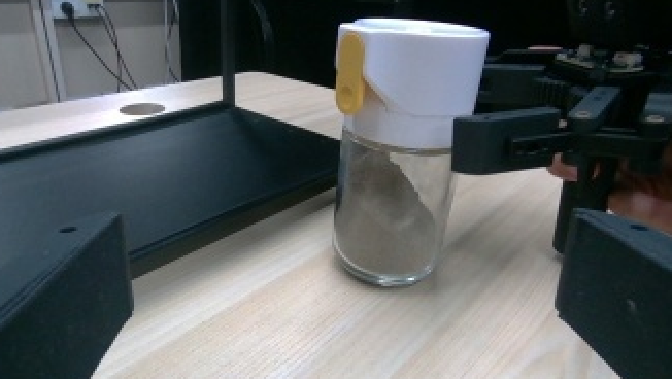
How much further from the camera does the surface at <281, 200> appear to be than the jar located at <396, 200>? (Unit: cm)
The surface at <281, 200> is farther by 8.1 cm.
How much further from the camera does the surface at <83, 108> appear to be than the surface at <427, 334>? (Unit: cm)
The surface at <83, 108> is farther by 25.9 cm.
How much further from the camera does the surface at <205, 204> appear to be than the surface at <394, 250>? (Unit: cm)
The surface at <205, 204> is farther by 5.5 cm.
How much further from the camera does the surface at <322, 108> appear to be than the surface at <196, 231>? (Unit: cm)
The surface at <322, 108> is farther by 28.3 cm.
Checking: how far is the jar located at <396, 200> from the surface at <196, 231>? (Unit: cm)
11.0 cm
